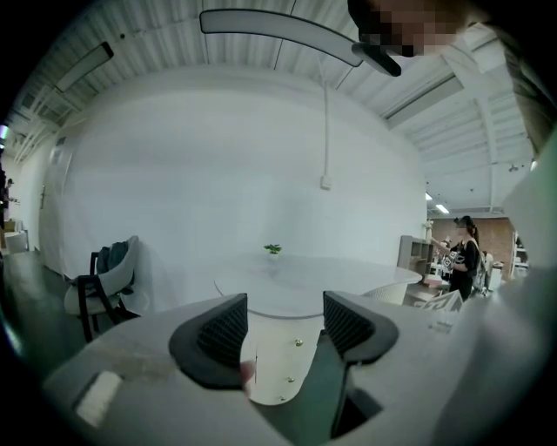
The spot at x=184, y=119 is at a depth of 27.8 in.
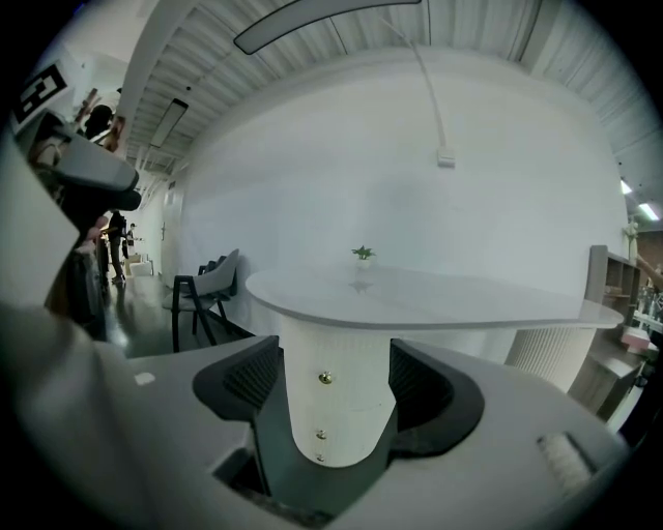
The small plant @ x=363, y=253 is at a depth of 25.4 in.
